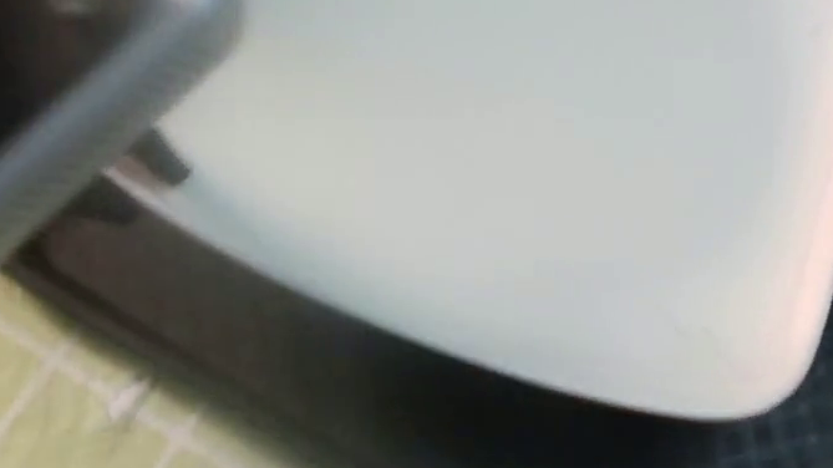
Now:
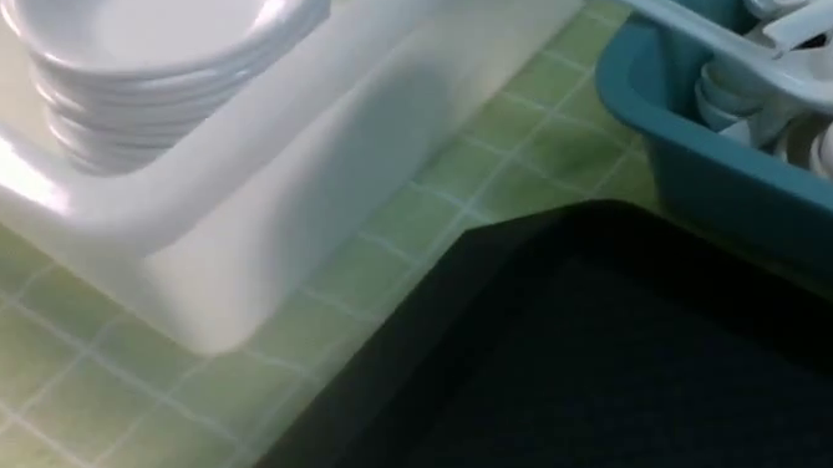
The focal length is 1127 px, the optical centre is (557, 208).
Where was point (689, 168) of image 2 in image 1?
out of view
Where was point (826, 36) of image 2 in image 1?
out of view
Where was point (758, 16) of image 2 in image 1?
out of view
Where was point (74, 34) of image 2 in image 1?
out of view
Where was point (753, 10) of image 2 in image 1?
out of view
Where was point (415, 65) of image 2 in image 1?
out of view
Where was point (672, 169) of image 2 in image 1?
out of view
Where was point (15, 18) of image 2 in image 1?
out of view
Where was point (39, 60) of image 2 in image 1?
out of view
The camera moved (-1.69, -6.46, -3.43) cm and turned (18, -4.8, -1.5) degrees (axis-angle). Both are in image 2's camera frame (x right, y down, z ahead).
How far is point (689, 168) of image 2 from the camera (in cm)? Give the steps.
Match in image 1: out of view, so can't triangulate
Depth ≈ 49.7 cm
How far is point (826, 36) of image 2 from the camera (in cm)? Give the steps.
Match in image 1: out of view, so can't triangulate
Depth ≈ 52.0 cm
